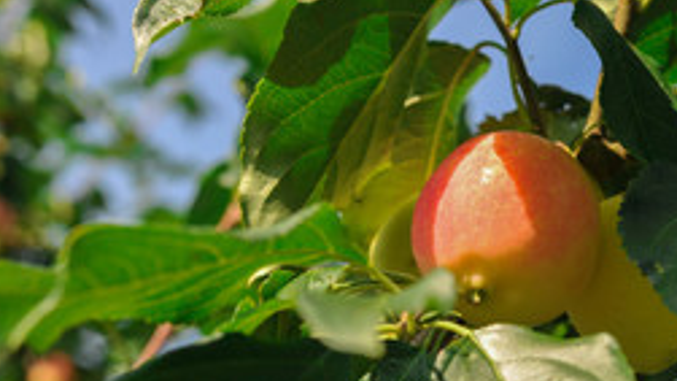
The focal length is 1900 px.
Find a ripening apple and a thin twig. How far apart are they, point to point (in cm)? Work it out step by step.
Ripening apple: at (508, 228), depth ≈ 47.6 cm
Thin twig: at (489, 12), depth ≈ 52.1 cm
Offset across the image ≈ 6.0 cm
Depth offset = 52.1 − 47.6 = 4.5 cm
Total distance = √(offset across the image² + depth offset²) = √(6.0² + 4.5²) = 7.5 cm
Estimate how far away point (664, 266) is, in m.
0.46
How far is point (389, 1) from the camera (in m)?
0.53
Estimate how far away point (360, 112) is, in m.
0.55
